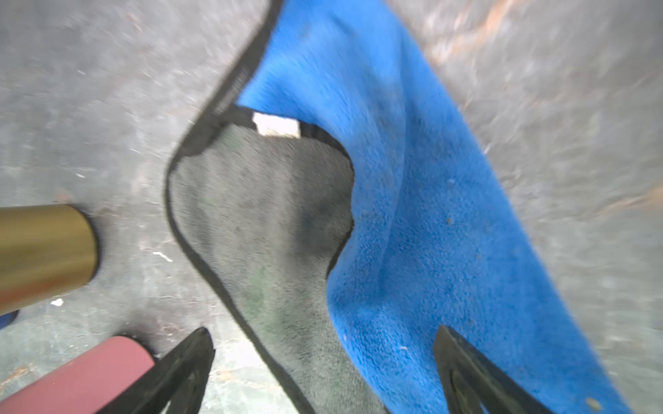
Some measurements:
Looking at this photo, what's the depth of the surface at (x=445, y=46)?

124 millimetres

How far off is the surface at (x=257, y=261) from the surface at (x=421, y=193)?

110 millimetres

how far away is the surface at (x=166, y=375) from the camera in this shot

69 millimetres

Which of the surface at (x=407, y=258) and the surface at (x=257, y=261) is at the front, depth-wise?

the surface at (x=407, y=258)

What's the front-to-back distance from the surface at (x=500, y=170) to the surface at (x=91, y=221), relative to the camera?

59 millimetres

